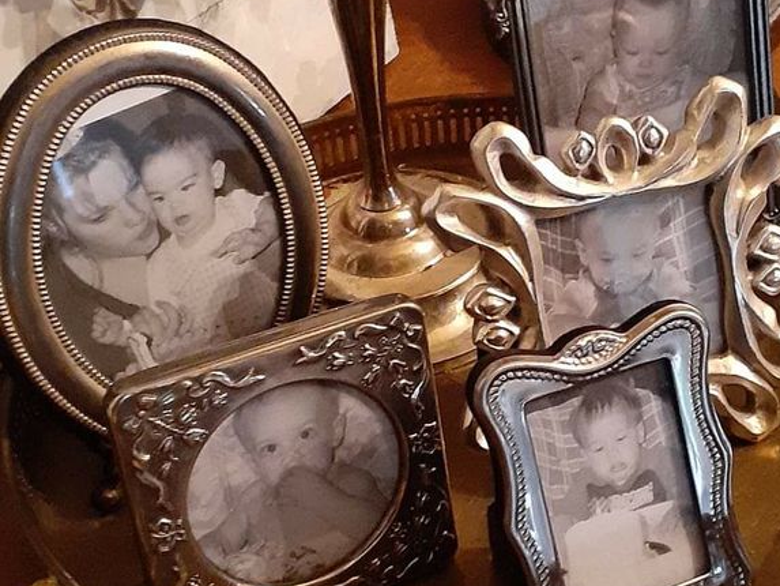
The silver ribbon bow frame at pixel [628, 175] sits 56.4 cm from the camera.
Of the candelabra stem at pixel [358, 6] and point [157, 443], the camera is farther from the candelabra stem at pixel [358, 6].
Point [385, 383] sits 54.4 cm from the camera.
